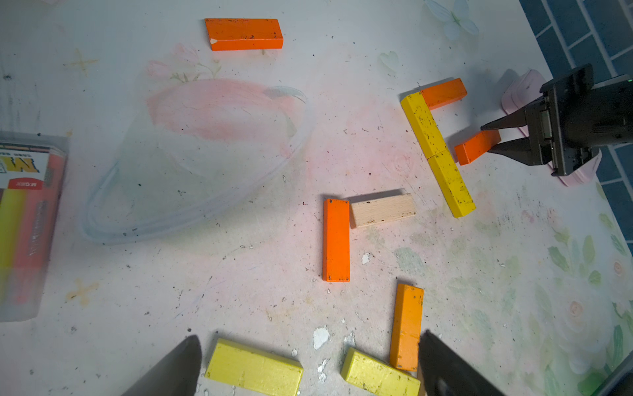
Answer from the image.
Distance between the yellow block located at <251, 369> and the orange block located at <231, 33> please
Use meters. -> Around 0.34 m
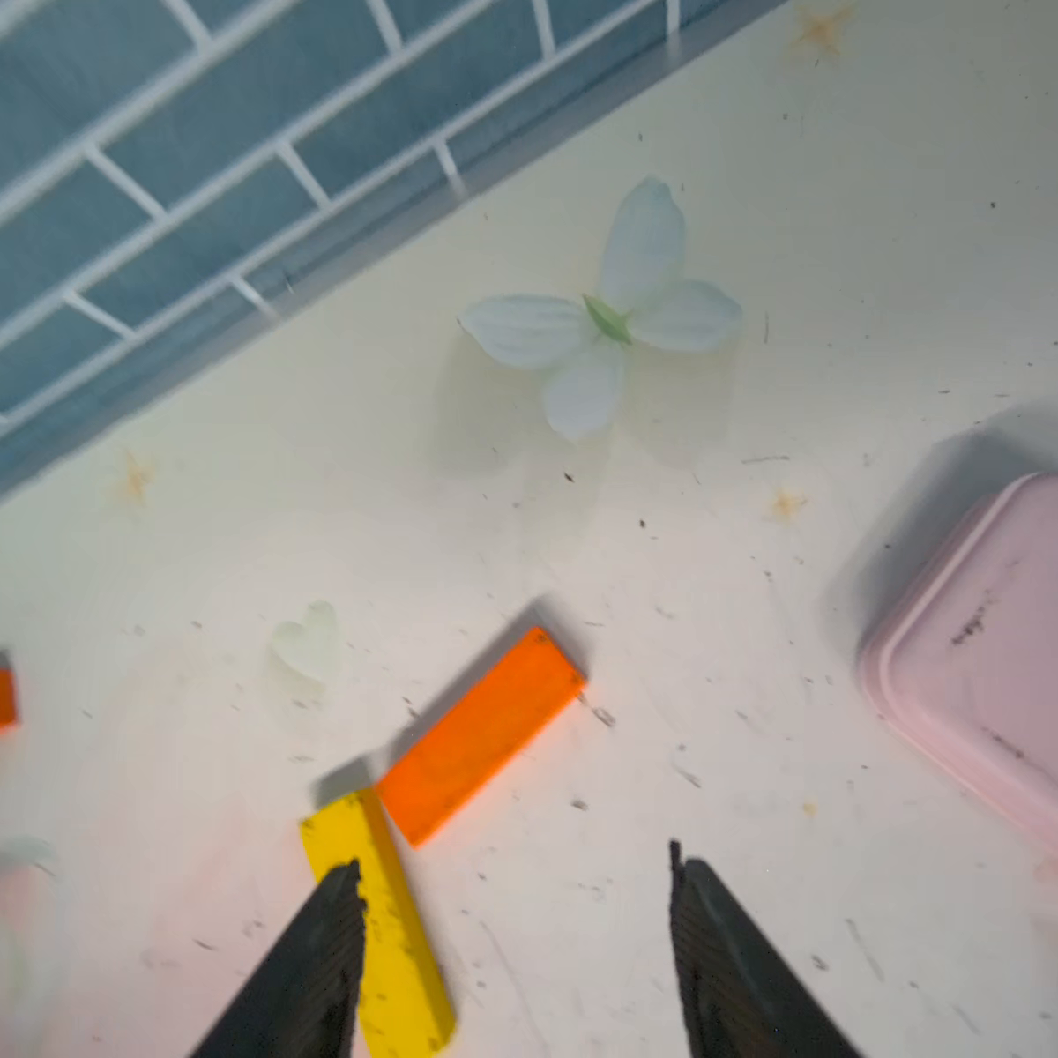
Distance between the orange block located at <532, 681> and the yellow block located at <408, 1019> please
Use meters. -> Around 0.12 m
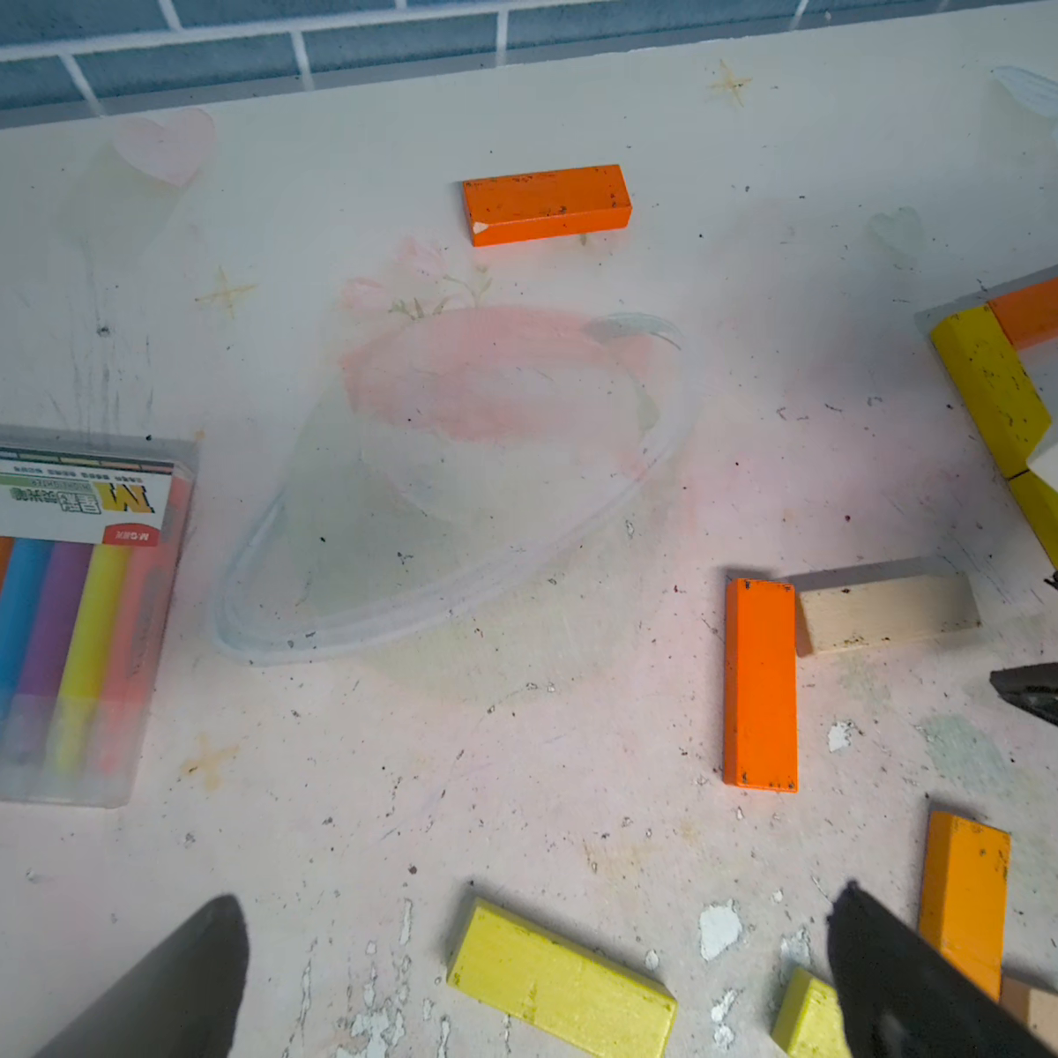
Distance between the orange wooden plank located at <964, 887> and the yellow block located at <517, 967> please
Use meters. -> Around 0.19 m
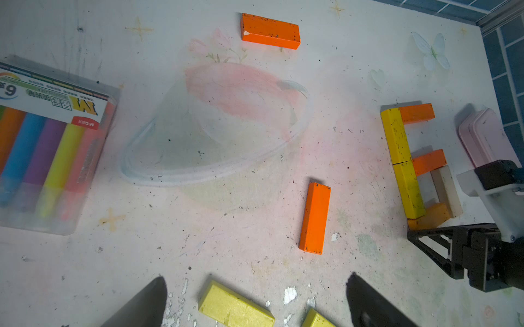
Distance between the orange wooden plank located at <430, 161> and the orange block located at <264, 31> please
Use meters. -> Around 0.35 m
